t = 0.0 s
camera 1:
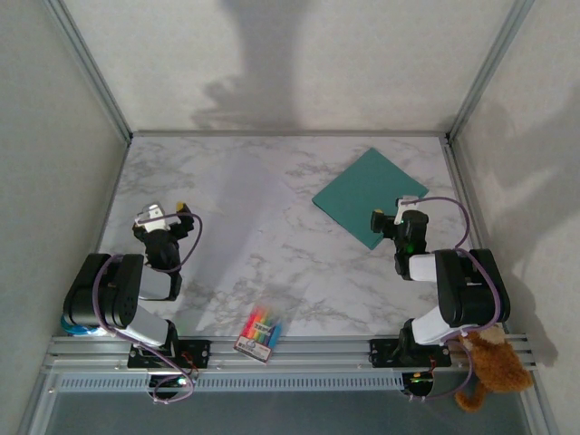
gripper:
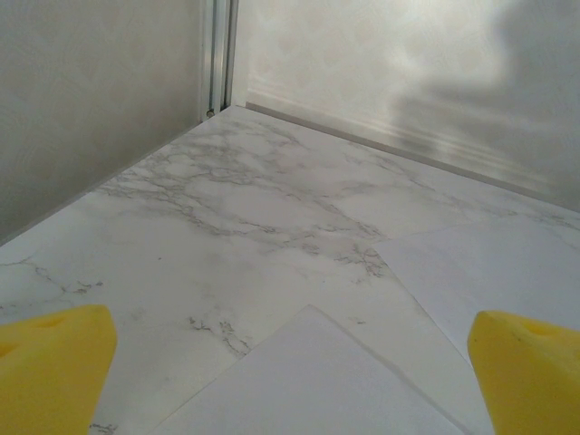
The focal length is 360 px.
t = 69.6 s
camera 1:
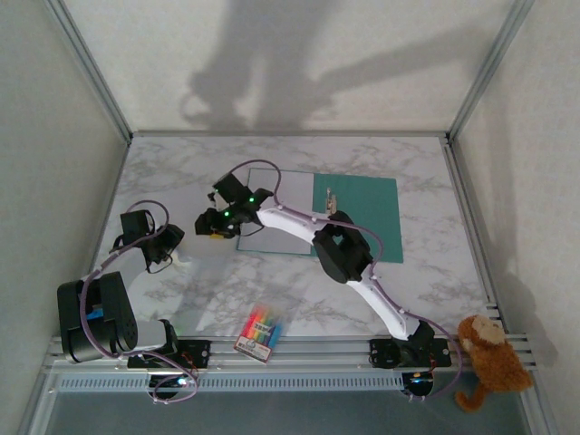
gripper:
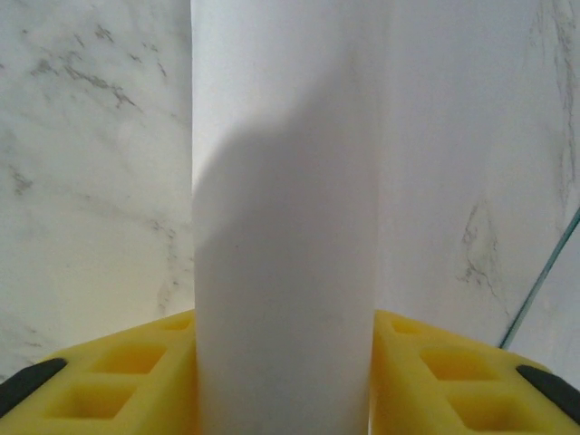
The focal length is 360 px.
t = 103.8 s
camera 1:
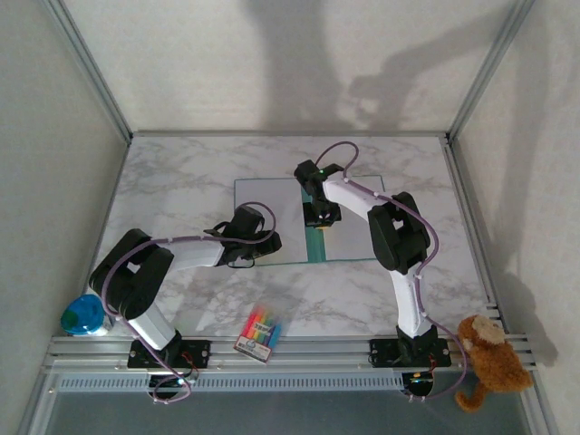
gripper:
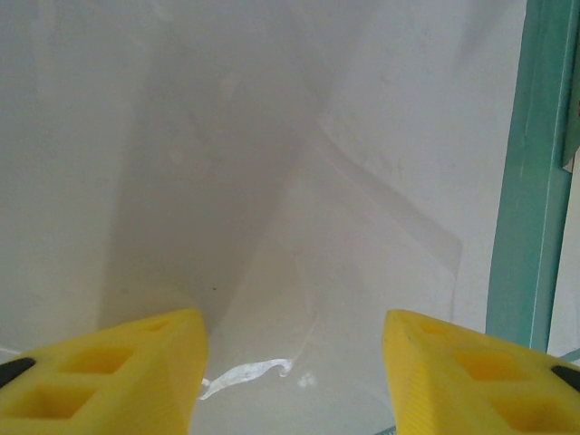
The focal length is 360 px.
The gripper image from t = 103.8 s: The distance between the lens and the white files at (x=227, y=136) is 8 cm.
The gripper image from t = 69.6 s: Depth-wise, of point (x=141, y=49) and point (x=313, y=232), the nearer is point (x=313, y=232).
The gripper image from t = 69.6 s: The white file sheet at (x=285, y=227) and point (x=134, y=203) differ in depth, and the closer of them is the white file sheet at (x=285, y=227).
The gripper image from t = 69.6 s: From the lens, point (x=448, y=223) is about 17 cm away.
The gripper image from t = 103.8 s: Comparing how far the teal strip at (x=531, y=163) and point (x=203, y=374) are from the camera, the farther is the teal strip at (x=531, y=163).
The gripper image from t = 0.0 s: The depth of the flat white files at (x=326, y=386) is 20 cm.
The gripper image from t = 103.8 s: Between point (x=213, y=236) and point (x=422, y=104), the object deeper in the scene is point (x=422, y=104).
